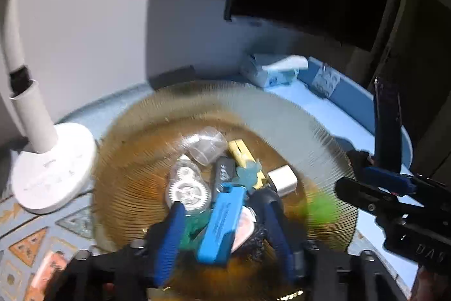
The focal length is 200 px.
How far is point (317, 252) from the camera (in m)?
0.070
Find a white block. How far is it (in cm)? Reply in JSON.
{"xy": [282, 180], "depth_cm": 22.1}
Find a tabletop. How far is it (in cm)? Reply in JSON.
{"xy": [329, 113], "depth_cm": 42.3}
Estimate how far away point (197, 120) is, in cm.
28.3
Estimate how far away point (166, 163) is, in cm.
24.2
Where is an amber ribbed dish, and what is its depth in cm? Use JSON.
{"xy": [290, 119], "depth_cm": 26.8}
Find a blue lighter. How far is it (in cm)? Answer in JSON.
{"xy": [222, 223], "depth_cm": 15.7}
